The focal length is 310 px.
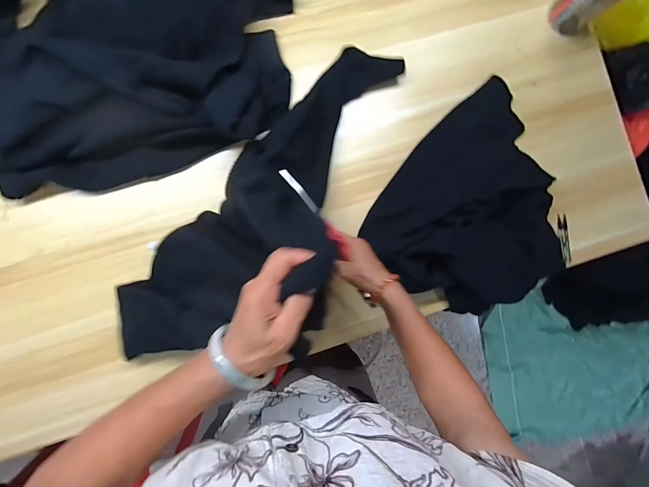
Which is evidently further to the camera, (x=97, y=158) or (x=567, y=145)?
(x=567, y=145)

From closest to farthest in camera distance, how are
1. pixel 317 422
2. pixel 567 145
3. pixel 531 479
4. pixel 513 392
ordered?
pixel 531 479 < pixel 317 422 < pixel 567 145 < pixel 513 392

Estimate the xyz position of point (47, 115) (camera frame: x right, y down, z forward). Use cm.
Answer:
(-45.6, -21.1, 50.4)

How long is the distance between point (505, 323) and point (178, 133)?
145.9 cm

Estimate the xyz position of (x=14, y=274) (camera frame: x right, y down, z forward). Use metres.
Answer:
(-0.591, 0.059, 0.583)

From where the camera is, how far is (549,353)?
4.655ft

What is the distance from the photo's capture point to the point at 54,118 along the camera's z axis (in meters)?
0.511

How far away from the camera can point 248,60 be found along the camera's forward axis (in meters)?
0.576

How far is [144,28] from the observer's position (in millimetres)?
507

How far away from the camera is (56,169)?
55.6 cm

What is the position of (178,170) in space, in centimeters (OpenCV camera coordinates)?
(-29.0, -14.6, 60.9)

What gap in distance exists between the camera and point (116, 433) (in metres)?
0.265

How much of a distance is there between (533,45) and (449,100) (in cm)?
23.1

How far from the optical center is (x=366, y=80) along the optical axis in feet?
1.984

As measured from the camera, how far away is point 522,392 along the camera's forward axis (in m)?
1.397

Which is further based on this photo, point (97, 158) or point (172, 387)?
point (97, 158)

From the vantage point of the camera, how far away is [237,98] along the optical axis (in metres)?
0.542

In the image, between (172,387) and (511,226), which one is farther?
(511,226)

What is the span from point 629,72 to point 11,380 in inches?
55.04

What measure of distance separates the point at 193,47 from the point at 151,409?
0.572 metres

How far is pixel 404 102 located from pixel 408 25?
16.0 cm

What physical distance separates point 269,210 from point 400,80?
1.308 feet

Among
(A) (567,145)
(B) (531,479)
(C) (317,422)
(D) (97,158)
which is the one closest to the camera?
(B) (531,479)
